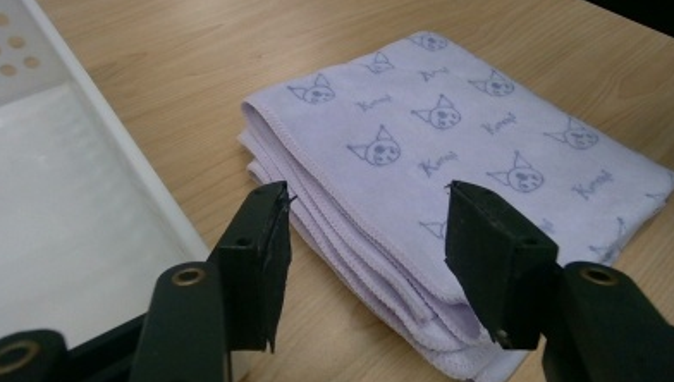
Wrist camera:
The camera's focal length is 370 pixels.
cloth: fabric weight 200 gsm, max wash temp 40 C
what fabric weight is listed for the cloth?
200 gsm
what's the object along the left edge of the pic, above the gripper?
white plastic basket
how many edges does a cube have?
12 edges
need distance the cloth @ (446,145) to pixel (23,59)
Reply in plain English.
Somewhere around 29.3cm.
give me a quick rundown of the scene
A folded pale lilac cloth with a blue-grey cartoon character print sits on a light wood-look surface. Part of a white plastic basket is on the left. Black gripper fingers come in from the bottom of the frame.
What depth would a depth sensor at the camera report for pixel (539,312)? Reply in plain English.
Estimated at 7.5cm.
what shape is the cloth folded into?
It's folded into a rough rectangle with several layers.
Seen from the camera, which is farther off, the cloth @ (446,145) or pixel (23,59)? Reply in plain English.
That's pixel (23,59).
